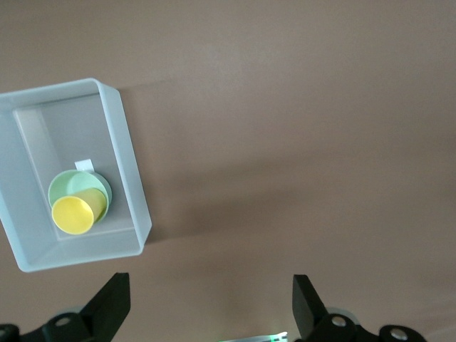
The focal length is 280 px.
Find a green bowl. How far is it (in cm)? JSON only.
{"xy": [66, 187], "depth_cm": 58.1}
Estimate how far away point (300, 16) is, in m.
0.513
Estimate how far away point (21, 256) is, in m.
0.520
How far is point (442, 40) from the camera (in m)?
0.524
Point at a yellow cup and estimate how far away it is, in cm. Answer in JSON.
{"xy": [72, 214], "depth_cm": 49.1}
